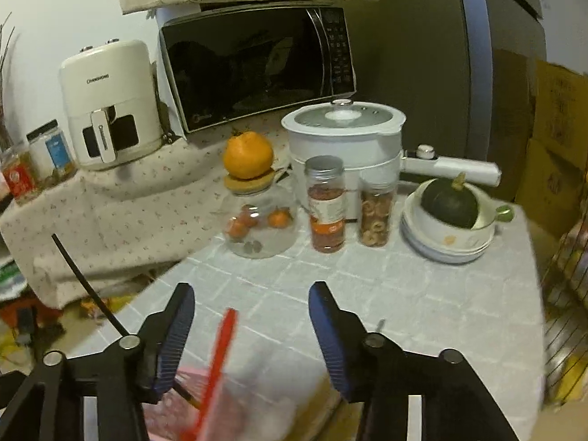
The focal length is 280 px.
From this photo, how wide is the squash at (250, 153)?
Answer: 7.8 cm
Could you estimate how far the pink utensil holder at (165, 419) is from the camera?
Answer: 20.6 cm
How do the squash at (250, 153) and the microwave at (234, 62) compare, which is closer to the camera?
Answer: the squash
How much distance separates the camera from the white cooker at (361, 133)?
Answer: 37.6 cm
